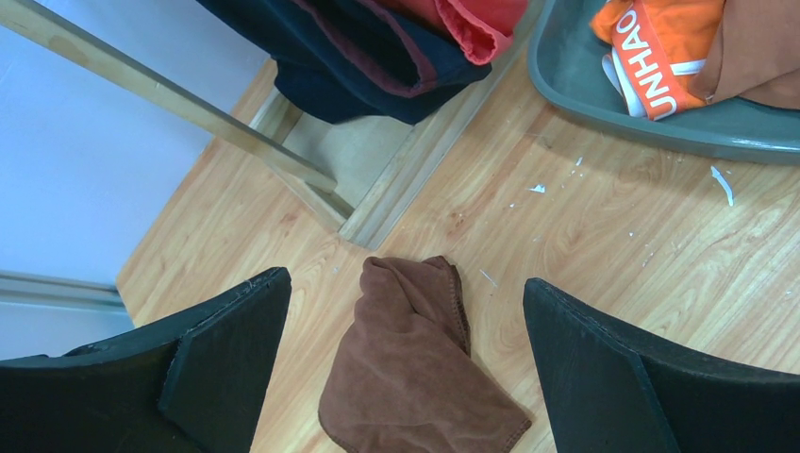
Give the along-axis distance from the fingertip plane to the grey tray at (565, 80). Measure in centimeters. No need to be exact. Around 27 cm.
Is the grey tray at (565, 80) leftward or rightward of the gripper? Right.
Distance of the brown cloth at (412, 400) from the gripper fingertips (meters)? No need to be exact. Around 0.21 m.
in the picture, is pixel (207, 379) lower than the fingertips Yes.
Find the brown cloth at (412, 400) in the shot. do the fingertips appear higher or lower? Higher.
